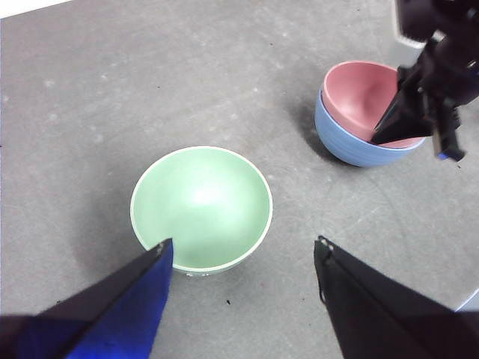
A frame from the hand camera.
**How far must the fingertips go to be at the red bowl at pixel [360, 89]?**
Around 0.433 metres

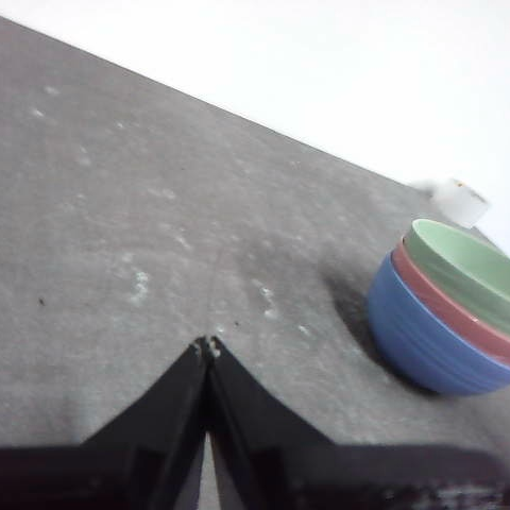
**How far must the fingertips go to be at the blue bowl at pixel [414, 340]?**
Around 0.312 metres

